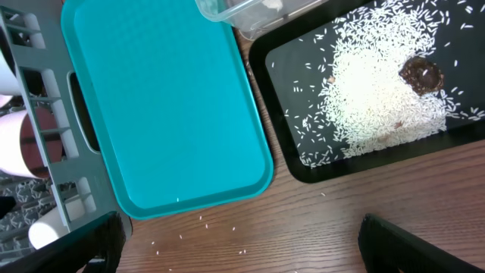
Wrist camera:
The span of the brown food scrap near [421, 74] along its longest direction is 0.04 m.
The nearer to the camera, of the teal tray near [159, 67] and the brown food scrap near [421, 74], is the brown food scrap.
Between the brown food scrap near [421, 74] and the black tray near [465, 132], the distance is 0.08 m.
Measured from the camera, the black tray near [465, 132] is 0.25 m away.
